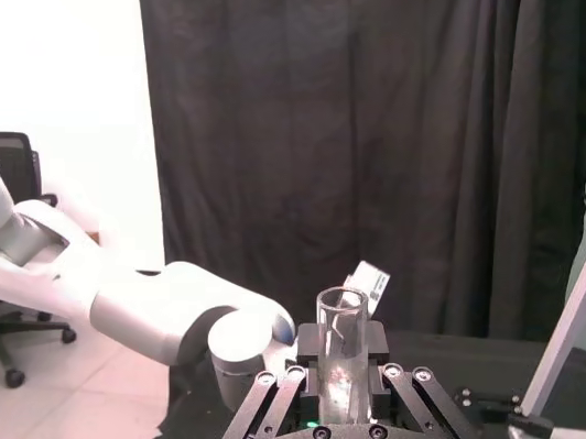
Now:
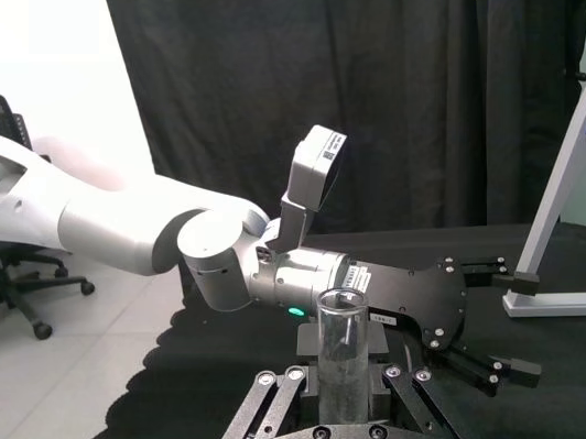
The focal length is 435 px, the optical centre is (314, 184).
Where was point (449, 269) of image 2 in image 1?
[466, 402]
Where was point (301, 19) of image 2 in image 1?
[326, 108]
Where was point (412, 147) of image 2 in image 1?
[419, 243]
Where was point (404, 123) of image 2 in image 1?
[413, 218]
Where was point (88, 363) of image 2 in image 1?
[56, 422]
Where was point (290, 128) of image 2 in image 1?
[301, 205]
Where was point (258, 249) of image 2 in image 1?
[287, 361]
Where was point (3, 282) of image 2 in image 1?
out of view
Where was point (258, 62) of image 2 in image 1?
[280, 141]
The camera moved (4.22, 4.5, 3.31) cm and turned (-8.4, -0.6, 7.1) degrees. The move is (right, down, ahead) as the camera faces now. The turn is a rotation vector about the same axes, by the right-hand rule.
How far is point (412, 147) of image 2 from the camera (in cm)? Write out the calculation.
Match in image 1: (419, 243)
Lens distortion: small
Without the rotation = (419, 243) rotated by (8.4, 0.6, -7.1) degrees = (426, 165)
Parallax in y = 165 − 147 = 18 px
Pixels from centre = 165 − 184 = -19 px
Depth = (focal length × move down − pixels from centre × move ahead) / parallax = (435 × 4.5 − (-19) × 3.31) / 18 = (1957.5 − (-62.89)) / 18 = 2020.39 / 18 = 112.2 cm
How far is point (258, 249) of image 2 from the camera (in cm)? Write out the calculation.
Match in image 1: (287, 361)
Lens distortion: small
Without the rotation = (287, 361) rotated by (8.4, 0.6, -7.1) degrees = (310, 292)
Parallax in x = 310 − 258 = 52 px
Pixels from centre = 310 − 314 = -4 px
Depth = (focal length × move right − pixels from centre × move ahead) / parallax = (435 × 4.22 − (-4) × 3.31) / 52 = (1835.7 − (-13.24)) / 52 = 1848.94 / 52 = 35.6 cm
